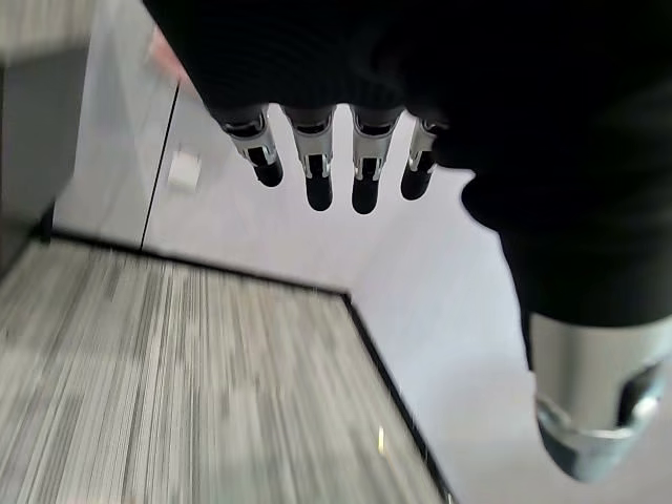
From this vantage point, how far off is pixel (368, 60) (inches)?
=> Pixel (368, 60) sits about 2.4 in away.
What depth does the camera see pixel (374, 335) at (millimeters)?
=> Roughly 1048 mm.
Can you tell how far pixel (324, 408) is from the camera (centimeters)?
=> Somewhere near 80.1 cm.
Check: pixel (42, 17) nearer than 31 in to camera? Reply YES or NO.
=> YES
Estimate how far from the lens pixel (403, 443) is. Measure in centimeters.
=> Roughly 84.5 cm from the viewpoint.
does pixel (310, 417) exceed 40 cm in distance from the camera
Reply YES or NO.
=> YES
